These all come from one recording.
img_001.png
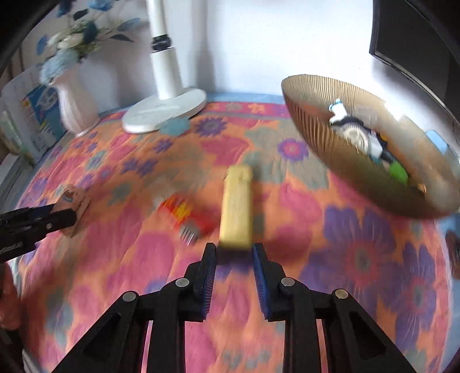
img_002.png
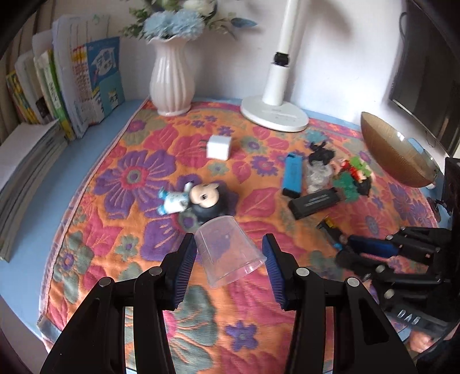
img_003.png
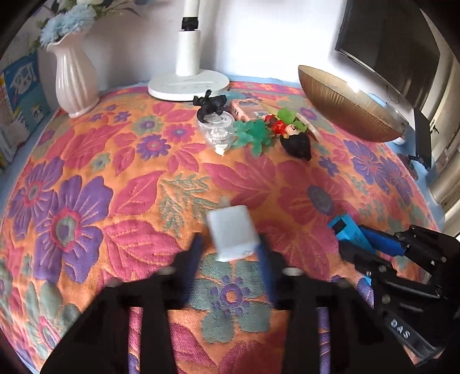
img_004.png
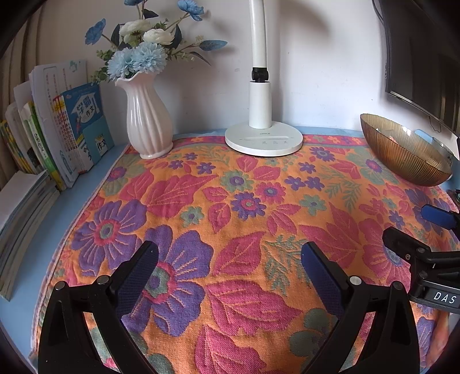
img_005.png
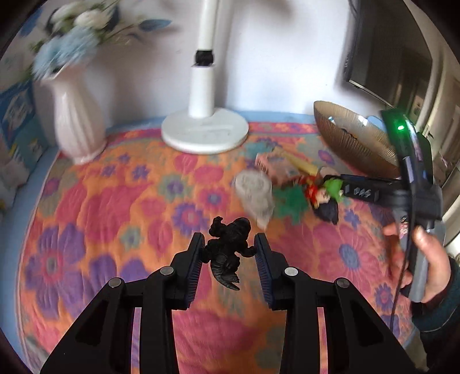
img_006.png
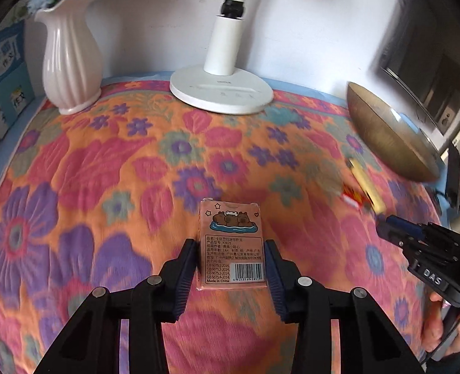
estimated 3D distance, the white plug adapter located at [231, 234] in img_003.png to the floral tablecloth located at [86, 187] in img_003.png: 15 cm
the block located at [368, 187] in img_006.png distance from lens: 19 cm
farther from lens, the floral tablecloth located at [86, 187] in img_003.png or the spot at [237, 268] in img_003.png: the floral tablecloth located at [86, 187] in img_003.png
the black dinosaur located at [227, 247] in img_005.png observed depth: 11 cm
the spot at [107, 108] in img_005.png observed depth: 30 cm
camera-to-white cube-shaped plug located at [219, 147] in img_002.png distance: 23 cm
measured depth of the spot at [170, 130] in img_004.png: 32 cm
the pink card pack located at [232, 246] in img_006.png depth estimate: 11 cm
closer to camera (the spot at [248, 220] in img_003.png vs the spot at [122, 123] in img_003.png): the spot at [248, 220] in img_003.png
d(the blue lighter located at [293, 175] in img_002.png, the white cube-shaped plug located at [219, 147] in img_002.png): 11 cm
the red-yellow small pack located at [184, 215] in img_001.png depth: 14 cm
